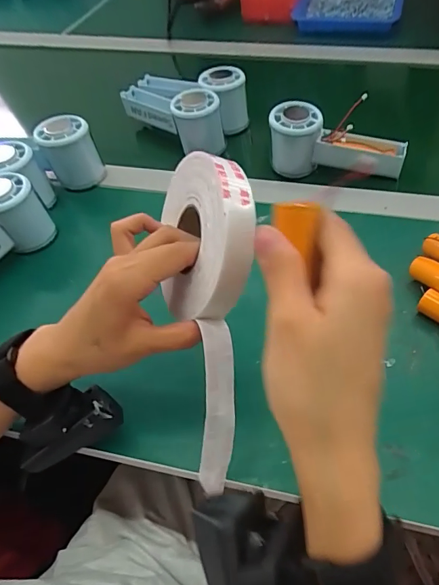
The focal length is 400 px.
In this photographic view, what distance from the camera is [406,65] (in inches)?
25.09

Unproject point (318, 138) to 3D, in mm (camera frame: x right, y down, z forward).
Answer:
(113, -156, 455)

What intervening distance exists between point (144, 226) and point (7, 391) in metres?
0.140

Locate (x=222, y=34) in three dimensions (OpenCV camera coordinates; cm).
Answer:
(2.1, -42.3, 78.5)

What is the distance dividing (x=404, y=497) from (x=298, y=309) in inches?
7.00

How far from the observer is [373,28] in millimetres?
686

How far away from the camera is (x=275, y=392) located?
0.503 feet

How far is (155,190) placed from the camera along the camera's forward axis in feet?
1.689

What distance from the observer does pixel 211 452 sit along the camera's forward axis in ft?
0.813

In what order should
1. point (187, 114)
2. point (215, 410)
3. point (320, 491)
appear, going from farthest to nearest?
point (187, 114)
point (215, 410)
point (320, 491)

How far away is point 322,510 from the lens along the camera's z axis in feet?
0.460

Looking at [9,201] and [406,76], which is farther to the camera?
[406,76]

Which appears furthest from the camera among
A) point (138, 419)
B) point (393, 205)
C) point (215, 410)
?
point (393, 205)

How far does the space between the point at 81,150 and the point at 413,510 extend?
498 mm

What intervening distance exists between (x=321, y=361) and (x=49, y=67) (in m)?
0.881

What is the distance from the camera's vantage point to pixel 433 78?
2.101ft

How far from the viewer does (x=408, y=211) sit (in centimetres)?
42.0

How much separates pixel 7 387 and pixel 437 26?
0.818 metres

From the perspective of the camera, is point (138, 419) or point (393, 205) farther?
point (393, 205)

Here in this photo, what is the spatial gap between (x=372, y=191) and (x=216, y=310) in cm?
28.2

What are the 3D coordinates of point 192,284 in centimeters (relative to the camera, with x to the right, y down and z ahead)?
(-1.3, 0.0, 26.2)

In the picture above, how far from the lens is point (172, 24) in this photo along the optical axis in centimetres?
78.6

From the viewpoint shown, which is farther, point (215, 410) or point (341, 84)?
point (341, 84)
